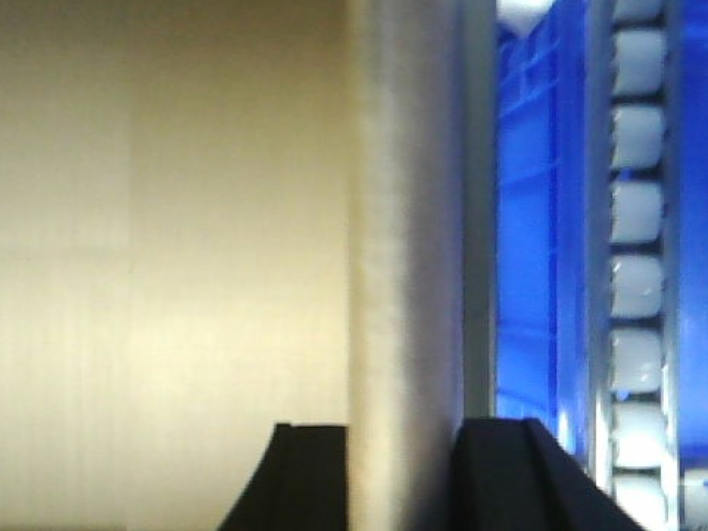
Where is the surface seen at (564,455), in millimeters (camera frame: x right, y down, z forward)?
(29, 26, 100)

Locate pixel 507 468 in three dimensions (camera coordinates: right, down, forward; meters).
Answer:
(0.020, 0.027, 0.097)

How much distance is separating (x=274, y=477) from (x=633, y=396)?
299 millimetres

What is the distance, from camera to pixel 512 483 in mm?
95

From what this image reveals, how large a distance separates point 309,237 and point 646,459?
19.3cm

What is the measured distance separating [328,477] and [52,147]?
0.990 ft

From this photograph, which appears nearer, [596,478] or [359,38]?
[359,38]

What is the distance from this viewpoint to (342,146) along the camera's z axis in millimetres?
331

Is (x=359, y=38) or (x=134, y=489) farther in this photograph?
(x=134, y=489)

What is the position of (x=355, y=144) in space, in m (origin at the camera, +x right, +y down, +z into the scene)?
(0.000, -0.014, 0.083)

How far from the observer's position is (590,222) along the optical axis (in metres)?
0.373

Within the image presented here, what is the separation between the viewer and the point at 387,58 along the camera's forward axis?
8.0 cm

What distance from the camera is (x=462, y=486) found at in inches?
3.79

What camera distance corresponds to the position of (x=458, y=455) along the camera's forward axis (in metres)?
0.101

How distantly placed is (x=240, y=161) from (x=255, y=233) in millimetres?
33

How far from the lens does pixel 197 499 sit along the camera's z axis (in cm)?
34.0

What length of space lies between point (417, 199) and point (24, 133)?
322 mm

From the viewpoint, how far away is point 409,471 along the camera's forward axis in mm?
88

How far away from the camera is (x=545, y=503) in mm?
91

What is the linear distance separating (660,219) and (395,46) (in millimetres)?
315
